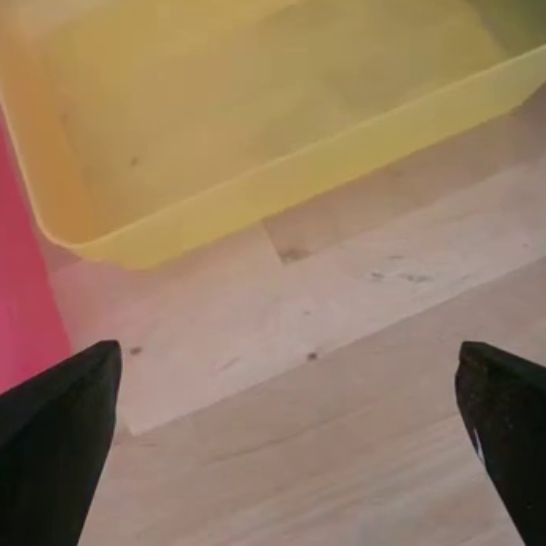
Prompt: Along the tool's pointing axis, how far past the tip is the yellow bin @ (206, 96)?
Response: 20.4 cm.

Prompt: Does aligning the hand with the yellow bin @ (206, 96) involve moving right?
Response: Nope.

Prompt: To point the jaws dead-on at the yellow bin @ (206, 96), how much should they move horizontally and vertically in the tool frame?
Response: 2.8 cm left, 4.8 cm up.

